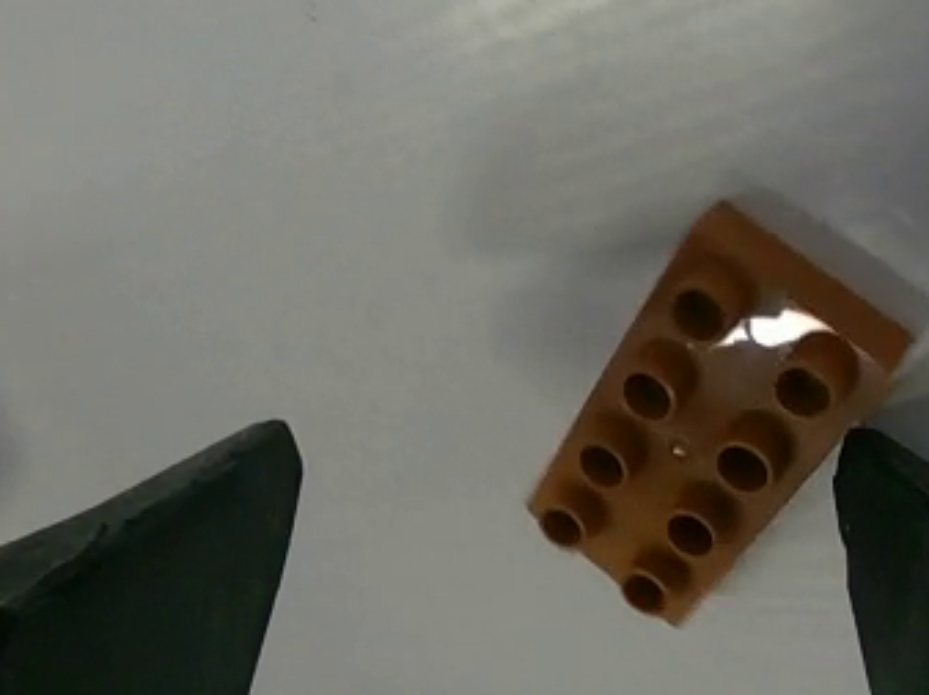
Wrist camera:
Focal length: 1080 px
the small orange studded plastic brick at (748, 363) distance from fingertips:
3 cm
